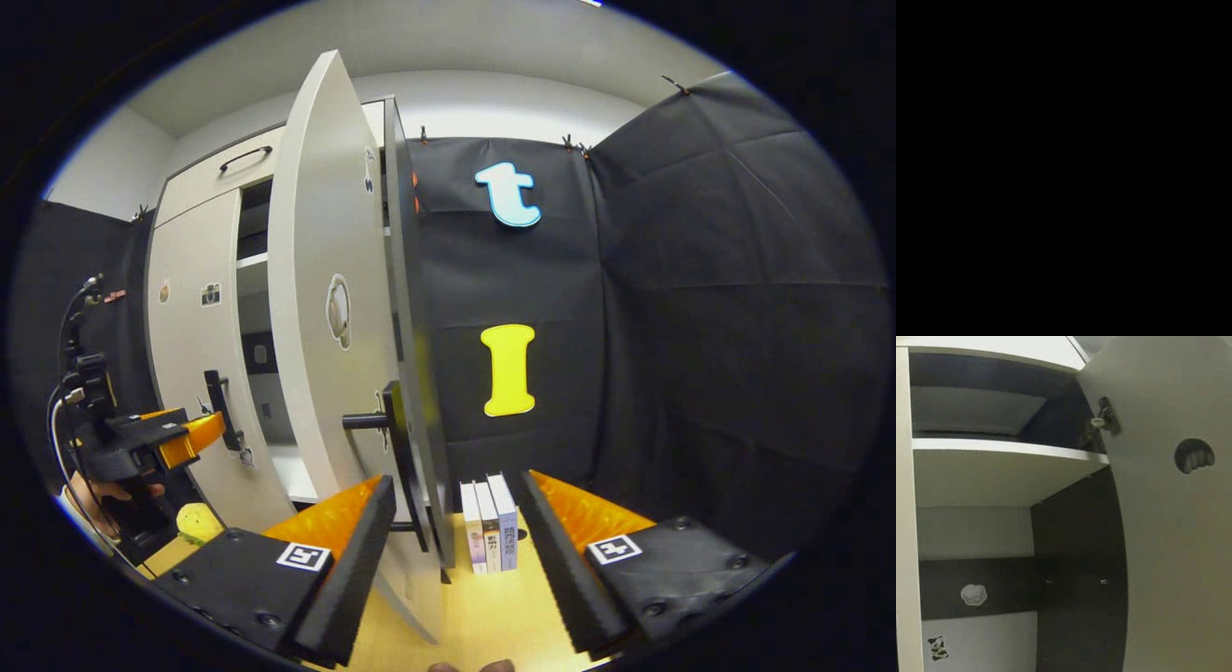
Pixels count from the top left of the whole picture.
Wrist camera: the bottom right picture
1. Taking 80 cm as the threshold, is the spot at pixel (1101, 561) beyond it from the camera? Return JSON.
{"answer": false}
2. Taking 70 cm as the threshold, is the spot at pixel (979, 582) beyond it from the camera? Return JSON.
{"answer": false}
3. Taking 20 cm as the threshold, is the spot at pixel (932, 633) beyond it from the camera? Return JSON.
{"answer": true}
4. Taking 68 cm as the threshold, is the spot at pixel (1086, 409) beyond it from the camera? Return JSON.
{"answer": false}
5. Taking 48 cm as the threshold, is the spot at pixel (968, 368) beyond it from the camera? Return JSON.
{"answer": false}
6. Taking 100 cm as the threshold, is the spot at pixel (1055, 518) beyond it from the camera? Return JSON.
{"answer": false}
